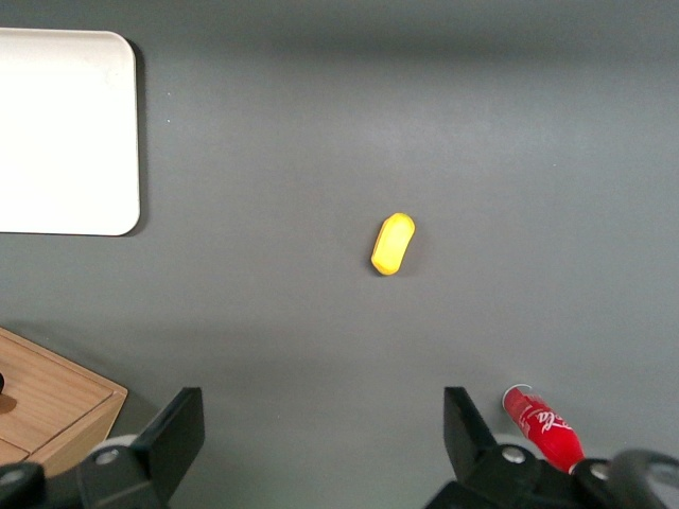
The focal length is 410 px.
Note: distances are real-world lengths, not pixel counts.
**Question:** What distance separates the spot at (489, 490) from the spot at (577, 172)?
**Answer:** 58 centimetres

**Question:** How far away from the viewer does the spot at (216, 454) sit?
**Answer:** 61 centimetres

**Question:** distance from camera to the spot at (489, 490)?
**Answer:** 8 centimetres

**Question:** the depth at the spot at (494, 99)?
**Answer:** 55 centimetres

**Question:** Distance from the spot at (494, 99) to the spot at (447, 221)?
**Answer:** 18 centimetres

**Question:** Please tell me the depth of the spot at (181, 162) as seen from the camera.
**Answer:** 56 centimetres

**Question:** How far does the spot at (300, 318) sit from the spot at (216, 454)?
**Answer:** 25 centimetres

